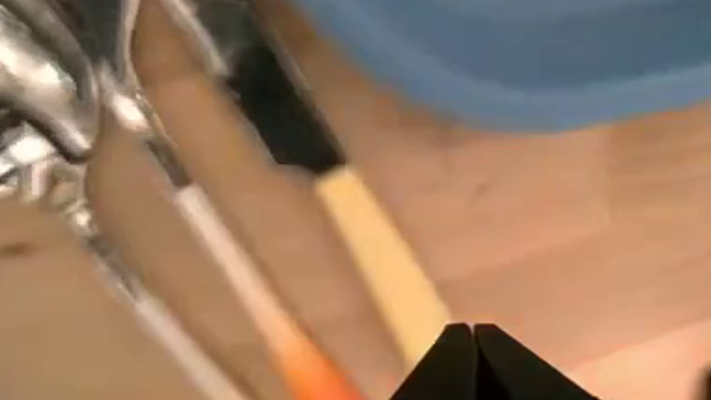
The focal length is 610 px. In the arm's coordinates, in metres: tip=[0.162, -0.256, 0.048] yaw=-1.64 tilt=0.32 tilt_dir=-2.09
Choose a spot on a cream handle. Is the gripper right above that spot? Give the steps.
Cream handle: pixel (377, 271)
Spot straight below the gripper: (395, 227)
Gap right in the image: about -0.005 m
Gap up in the image: about -0.010 m
Image right, in the arm's axes = (cos(yaw), sin(yaw)) = (cos(-1.64), sin(-1.64)) = (-0.069, -0.998)
Image up, in the arm's axes = (-sin(yaw), cos(yaw)) = (0.998, -0.069)
Move = gap right * image right + gap up * image up = -0.005 * (-0.069, -0.998) + (-0.010) * (0.998, -0.069) = (-0.010, 0.006) m
Target = tip + move = (0.162, -0.256) + (-0.010, 0.006) = (0.152, -0.250) m
Length of the move = sqrt((-0.010)^2 + 0.006^2) = 0.012 m
Lined up (within 0.02 m)? 0.012 < 0.02, so yes
